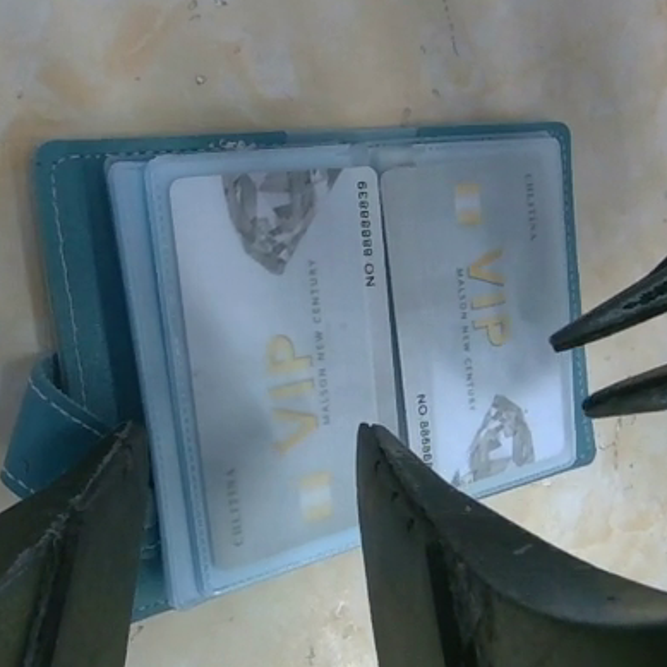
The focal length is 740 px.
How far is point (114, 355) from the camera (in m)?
0.149
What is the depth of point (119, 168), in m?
0.145
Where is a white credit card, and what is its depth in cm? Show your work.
Location: (276, 228)
Endpoints: (272, 172), (306, 543)
Span in pixels = √((306 - 272)² + (543 - 172)²) = 373 px
Physical span ≈ 8.5 cm
Distance = focal length × physical span / span in pixels = 740 × 8.5 / 373 = 16.9 cm
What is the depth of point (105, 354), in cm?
14.9
